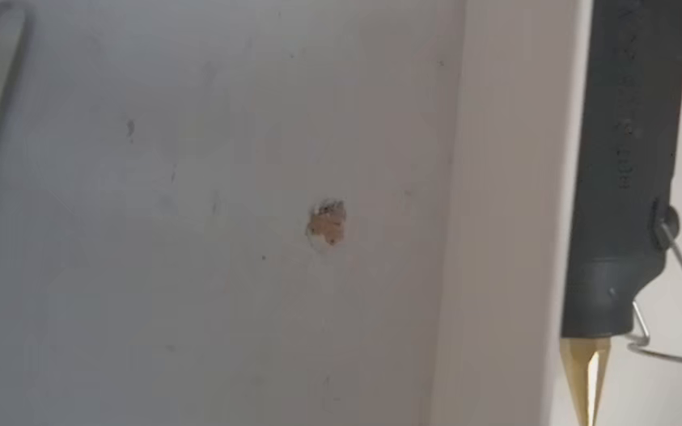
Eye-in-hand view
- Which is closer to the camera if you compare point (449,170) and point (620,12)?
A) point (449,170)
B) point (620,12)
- B
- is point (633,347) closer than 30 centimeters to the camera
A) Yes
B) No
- A
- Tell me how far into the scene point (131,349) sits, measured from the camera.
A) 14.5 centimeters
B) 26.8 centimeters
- A
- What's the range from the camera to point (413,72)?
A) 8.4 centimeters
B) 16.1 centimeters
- B
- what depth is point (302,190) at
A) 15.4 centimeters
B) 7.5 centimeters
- A
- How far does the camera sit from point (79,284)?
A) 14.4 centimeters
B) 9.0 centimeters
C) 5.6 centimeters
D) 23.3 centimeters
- A
